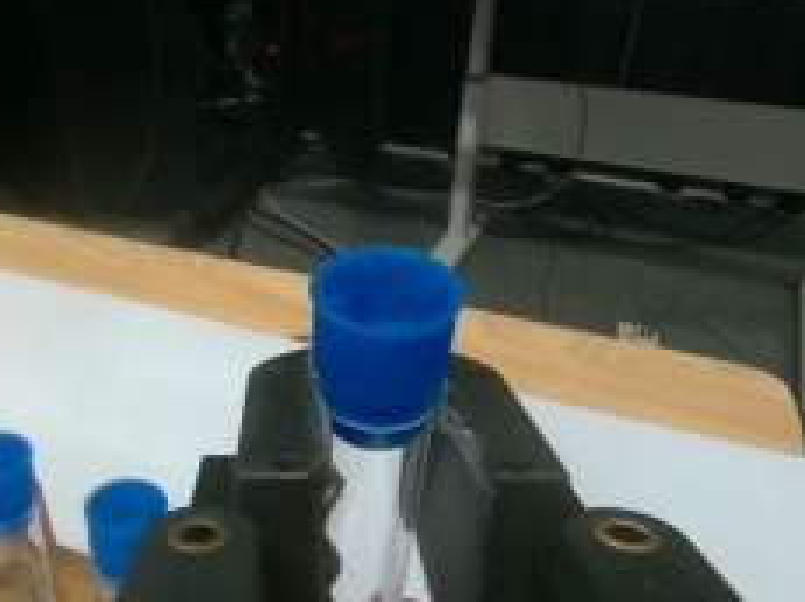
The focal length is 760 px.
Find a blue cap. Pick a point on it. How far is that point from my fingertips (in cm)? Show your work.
Where the fingertips would meet: at (352, 421), depth: about 11.2 cm
Blue cap: at (383, 292), depth: about 7.0 cm
Forward = object depth - fingertip depth = 7.0 - 11.2 = -4.2 cm
Right of the fingertips: about -0.1 cm
Down from the fingertips: about -1.4 cm
Straight-line distance = sqrt(forward^2 + right^2 + down^2) = sqrt((-4.2)^2 + (-0.1)^2 + (-1.4)^2) = 4.4 cm
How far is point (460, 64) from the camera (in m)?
1.994
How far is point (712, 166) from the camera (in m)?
1.497
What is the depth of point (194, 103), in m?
1.639
